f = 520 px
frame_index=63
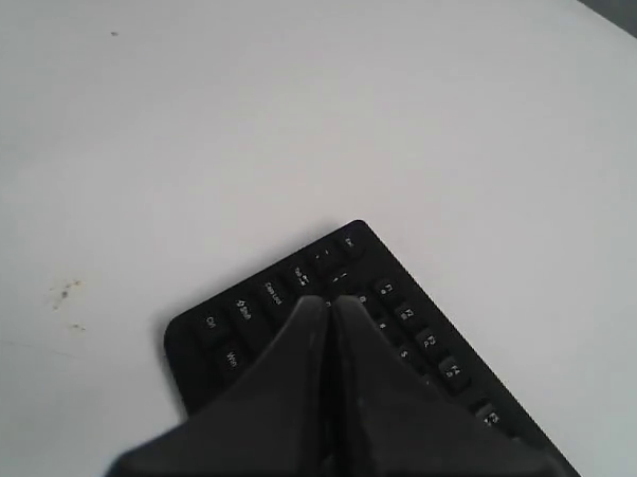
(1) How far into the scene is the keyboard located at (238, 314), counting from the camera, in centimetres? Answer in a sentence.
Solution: In this image, the depth of the keyboard located at (238, 314) is roughly 29.7 centimeters.
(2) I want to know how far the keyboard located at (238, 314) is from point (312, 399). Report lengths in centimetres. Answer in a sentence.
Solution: The distance of the keyboard located at (238, 314) from point (312, 399) is about 22.8 centimeters.
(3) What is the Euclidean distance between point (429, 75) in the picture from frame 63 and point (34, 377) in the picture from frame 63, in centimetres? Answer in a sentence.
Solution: The Euclidean distance from point (429, 75) in the picture from frame 63 to point (34, 377) in the picture from frame 63 measures 37.1 centimeters.
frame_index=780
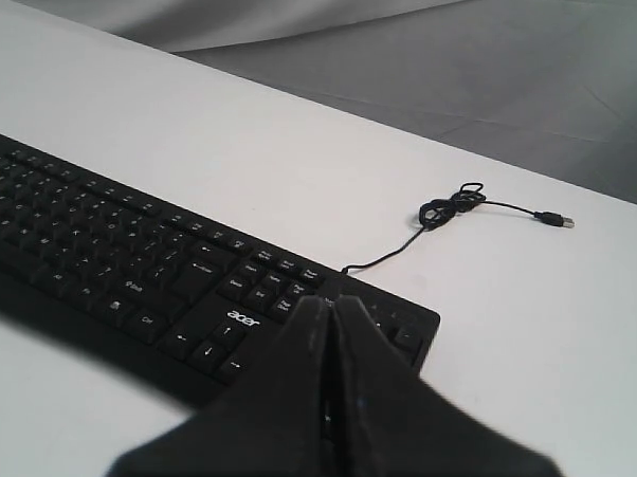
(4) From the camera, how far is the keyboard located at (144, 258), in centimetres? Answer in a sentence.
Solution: From the lens, the keyboard located at (144, 258) is about 37.2 centimeters away.
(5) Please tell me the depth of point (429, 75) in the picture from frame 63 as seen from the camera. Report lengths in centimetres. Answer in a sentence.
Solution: Point (429, 75) in the picture from frame 63 lies at roughly 45.5 centimeters from the camera.
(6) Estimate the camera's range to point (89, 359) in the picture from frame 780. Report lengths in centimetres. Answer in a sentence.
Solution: The photo places point (89, 359) in the picture from frame 780 at a depth of 32.6 centimeters.
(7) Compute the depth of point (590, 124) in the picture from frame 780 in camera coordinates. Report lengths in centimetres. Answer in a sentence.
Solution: Point (590, 124) in the picture from frame 780 appears at a camera distance of 105.5 centimeters.
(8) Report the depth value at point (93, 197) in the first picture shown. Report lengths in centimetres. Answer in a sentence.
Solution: Point (93, 197) in the first picture shown lies at roughly 35.8 centimeters from the camera.
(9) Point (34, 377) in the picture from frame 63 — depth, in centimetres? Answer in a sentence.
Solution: Measured from the camera, point (34, 377) in the picture from frame 63 is 28.9 centimeters away.
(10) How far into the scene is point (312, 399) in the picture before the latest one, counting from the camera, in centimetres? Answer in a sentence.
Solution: Point (312, 399) in the picture before the latest one sits 7.4 centimeters from the camera.
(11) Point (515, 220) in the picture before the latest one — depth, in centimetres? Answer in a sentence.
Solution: The camera is separated from point (515, 220) in the picture before the latest one by 37.3 centimeters.
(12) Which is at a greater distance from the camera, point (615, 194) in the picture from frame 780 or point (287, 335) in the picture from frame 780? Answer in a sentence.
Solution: In terms of distance to the camera, between point (615, 194) in the picture from frame 780 and point (287, 335) in the picture from frame 780 the larger belongs to point (615, 194) in the picture from frame 780.
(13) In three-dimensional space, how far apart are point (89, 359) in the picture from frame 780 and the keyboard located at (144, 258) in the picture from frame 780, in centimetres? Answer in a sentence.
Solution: A straight line from point (89, 359) in the picture from frame 780 to the keyboard located at (144, 258) in the picture from frame 780 would be 7.7 centimeters long.
